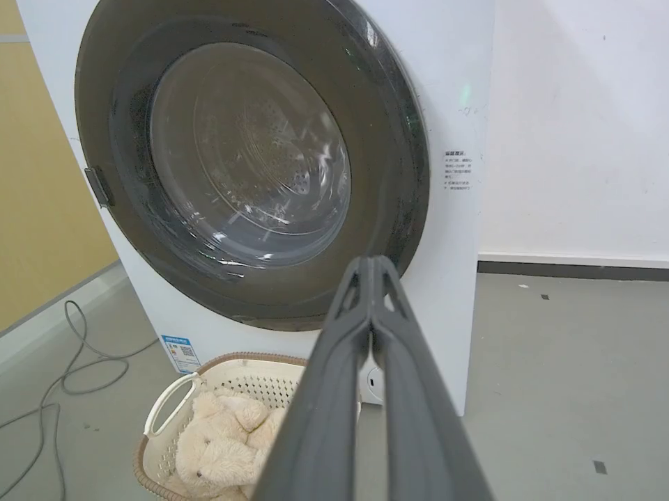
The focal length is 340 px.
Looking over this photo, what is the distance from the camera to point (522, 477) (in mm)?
506

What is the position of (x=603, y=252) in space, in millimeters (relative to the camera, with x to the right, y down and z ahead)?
(715, 7, 839)

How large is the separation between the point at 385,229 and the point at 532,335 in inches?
22.56

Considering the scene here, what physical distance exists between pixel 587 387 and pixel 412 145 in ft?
2.047

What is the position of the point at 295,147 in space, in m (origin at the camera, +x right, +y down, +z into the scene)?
(-0.053, -0.144, 0.480)

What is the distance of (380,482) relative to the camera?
535mm

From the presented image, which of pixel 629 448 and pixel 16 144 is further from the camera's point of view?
pixel 16 144

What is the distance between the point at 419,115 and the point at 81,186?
115.2cm

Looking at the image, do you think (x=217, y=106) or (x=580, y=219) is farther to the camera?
(x=580, y=219)

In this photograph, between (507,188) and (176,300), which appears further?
(507,188)

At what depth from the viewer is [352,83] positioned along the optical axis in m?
0.339

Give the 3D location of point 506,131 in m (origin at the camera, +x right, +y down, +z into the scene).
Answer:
(0.413, -0.287, 0.784)

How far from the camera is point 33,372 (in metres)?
0.906

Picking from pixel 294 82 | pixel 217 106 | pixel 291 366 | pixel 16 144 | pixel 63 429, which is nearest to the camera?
pixel 294 82

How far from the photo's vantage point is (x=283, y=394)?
633 millimetres

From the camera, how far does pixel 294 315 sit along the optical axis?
53.2 cm

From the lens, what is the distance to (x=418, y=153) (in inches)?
13.46

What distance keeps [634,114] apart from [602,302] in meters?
0.456

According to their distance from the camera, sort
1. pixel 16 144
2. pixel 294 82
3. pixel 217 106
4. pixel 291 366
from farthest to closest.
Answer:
pixel 16 144 → pixel 291 366 → pixel 217 106 → pixel 294 82

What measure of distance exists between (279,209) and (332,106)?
211mm

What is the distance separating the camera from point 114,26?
0.388 meters

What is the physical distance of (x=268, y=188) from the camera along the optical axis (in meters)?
0.532

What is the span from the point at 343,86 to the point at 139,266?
49.7 cm
